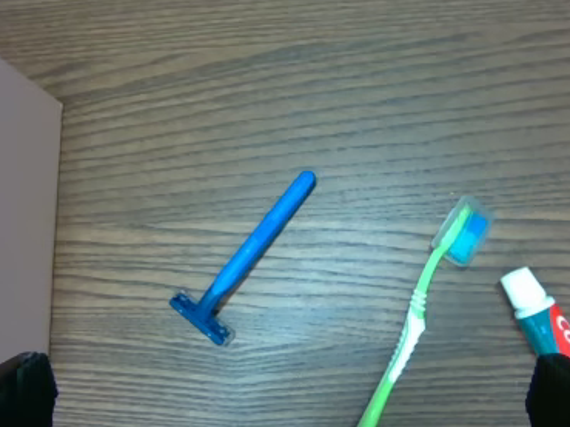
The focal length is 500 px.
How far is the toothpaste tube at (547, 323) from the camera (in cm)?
25.6
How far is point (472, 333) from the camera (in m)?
0.277
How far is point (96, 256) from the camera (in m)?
0.317
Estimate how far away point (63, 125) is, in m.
0.344
